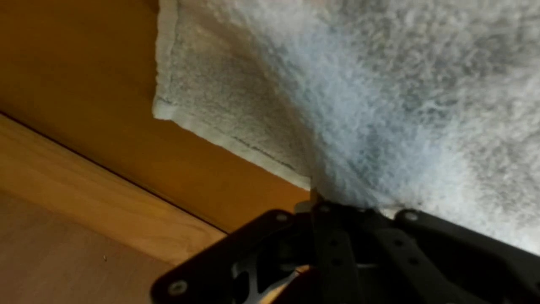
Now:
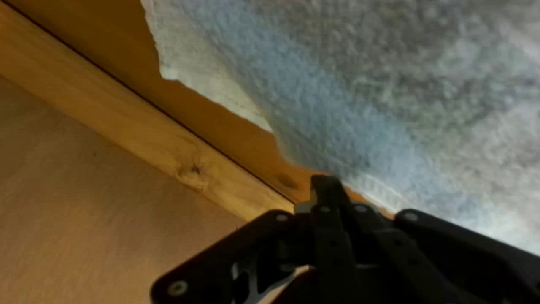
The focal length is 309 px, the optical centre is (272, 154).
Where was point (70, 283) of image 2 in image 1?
out of view
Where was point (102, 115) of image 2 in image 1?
[110, 217]
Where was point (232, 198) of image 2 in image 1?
hidden
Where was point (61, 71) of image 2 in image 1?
[68, 178]
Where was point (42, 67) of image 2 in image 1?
[48, 177]
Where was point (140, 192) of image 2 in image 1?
hidden
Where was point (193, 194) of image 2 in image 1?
hidden
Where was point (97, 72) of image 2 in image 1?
[104, 174]
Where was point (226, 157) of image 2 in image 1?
hidden
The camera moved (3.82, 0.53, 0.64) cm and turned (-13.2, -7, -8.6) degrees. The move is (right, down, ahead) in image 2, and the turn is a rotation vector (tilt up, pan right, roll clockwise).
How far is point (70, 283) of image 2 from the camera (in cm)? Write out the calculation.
Same point in image 1: out of view, so can't triangulate
Depth ≈ 22.1 cm
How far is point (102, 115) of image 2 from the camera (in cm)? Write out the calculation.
Same point in image 1: (110, 217)
Lens distortion: small
With the camera's turn undone = (110, 217) rotated by (13.2, 7, 8.6) degrees = (155, 123)
Shift in x = 155 - 102 = 53 px
Pixels from centre = 155 - 272 = -117 px
Depth = (focal length * move right - pixels from centre * move ahead) / shift = (309 * 3.82 - (-117) * 0.64) / 53 = (1180.38 - (-74.88)) / 53 = 1255.26 / 53 = 23.7 cm
